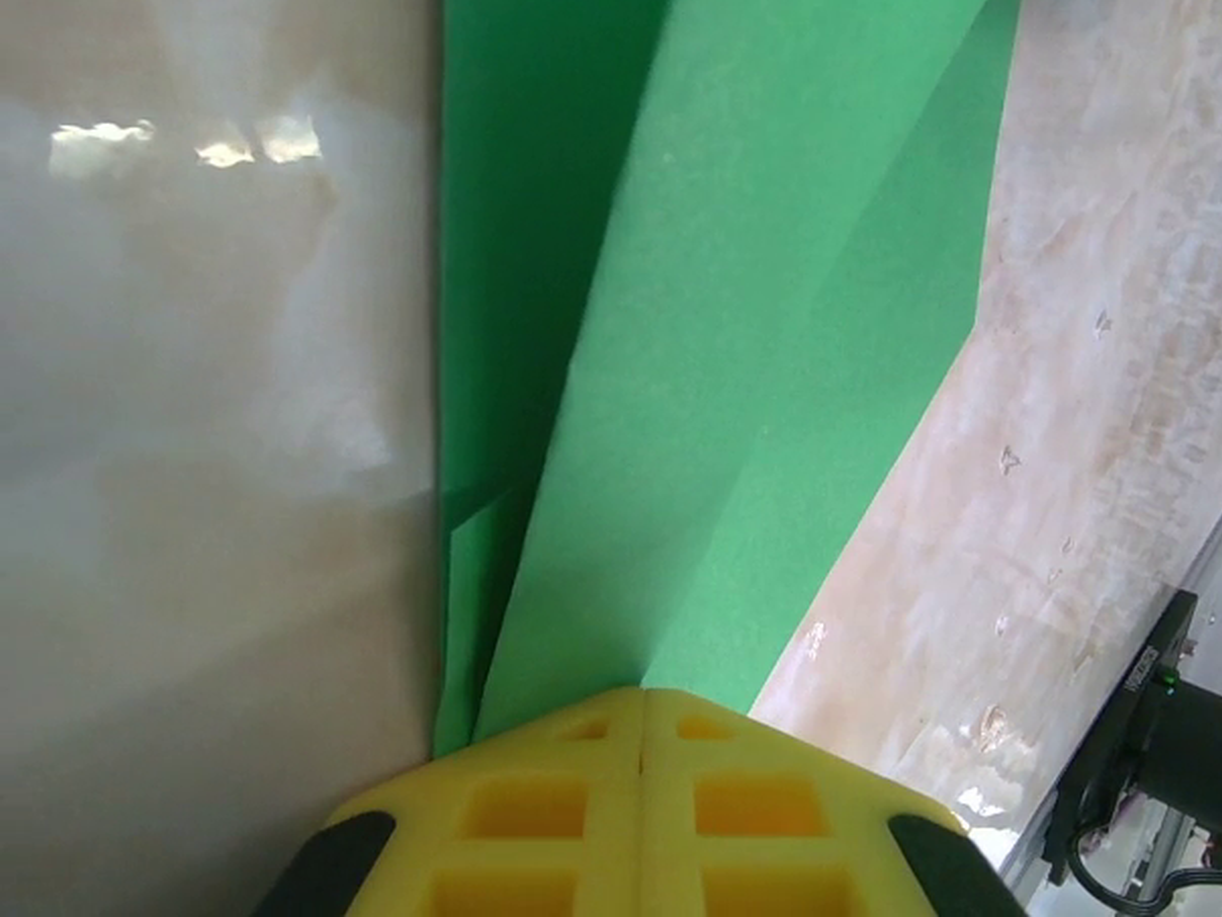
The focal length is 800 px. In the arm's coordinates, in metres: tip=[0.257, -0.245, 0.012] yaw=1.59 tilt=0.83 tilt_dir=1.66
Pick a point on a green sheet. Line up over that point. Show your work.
Green sheet: at (779, 278)
Going straight down, the gripper lands at: (635, 725)
Gap right in the image ≈ 0.007 m
Gap up in the image ≈ 0.054 m
Image right, in the arm's axes = (cos(yaw), sin(yaw)) = (cos(1.59), sin(1.59)) = (-0.019, 1.000)
Image up, in the arm's axes = (-sin(yaw), cos(yaw)) = (-1.000, -0.019)
Move = gap right × image right + gap up × image up = 0.007 × (-0.019, 1.000) + 0.054 × (-1.000, -0.019) = (-0.054, 0.006) m
Goal = tip + move = (0.257, -0.245) + (-0.054, 0.006) = (0.203, -0.239) m
Length of the move = √((-0.054)² + 0.006²) = 0.054 m
Lined up before the move (within 0.02 m)? 0.054 ≥ 0.02, so no
